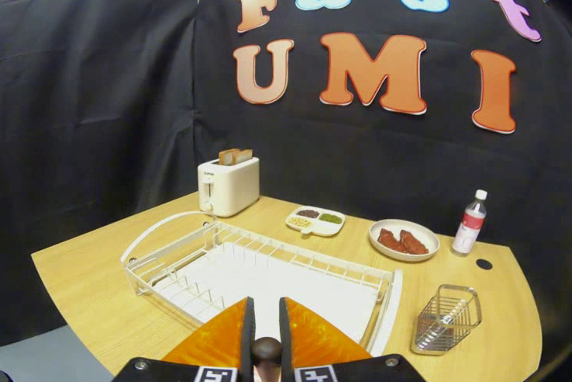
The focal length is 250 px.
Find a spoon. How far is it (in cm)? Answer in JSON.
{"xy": [267, 354], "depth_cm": 8.8}
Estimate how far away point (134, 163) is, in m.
1.017
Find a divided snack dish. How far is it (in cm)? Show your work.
Position in the image: (315, 220)
Edge pixels: (286, 216), (342, 226)
Size in pixels = sqrt((342 - 286)^2 + (226 - 216)^2) = 57 px
Real size ≈ 16.5 cm
Depth = focal length * real size / size in pixels = 250 * 16.5 / 57 = 72.4 cm
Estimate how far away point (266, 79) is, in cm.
91.8
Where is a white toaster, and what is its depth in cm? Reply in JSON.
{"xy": [228, 185], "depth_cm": 70.5}
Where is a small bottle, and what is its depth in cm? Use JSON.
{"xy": [470, 223], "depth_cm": 48.1}
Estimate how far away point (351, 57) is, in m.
0.702
